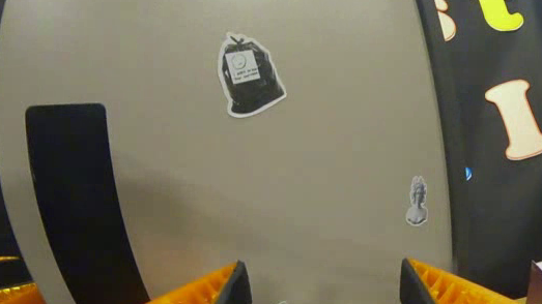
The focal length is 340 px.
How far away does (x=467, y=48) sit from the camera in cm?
96.4

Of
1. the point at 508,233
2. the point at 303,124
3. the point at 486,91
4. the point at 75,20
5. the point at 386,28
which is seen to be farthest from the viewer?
the point at 486,91

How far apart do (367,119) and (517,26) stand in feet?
3.85

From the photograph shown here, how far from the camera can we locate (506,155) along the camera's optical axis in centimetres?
83.6

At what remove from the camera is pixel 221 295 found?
120 millimetres

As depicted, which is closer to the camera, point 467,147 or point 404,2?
point 404,2

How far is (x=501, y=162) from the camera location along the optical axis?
837 millimetres

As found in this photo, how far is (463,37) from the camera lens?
97.5cm

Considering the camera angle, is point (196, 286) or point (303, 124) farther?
point (303, 124)

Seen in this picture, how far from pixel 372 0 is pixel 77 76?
250 millimetres

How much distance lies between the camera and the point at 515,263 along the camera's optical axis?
747 mm

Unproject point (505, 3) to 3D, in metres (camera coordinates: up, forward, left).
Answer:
(0.647, 0.932, -0.902)

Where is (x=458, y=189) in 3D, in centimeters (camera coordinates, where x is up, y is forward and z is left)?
(-5.1, 31.4, -19.8)

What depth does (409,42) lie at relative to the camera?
28.9cm

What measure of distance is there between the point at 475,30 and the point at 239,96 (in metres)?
1.18

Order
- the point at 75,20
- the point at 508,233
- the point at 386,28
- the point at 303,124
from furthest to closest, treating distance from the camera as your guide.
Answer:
the point at 508,233
the point at 386,28
the point at 303,124
the point at 75,20

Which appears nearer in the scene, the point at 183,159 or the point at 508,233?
the point at 183,159

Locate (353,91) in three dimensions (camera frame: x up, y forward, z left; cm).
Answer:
(5.0, 23.4, -6.1)

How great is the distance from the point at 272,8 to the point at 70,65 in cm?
12.8

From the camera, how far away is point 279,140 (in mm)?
192

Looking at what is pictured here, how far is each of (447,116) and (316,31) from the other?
187 millimetres

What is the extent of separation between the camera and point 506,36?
915 millimetres

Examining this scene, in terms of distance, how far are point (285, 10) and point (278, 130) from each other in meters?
0.09
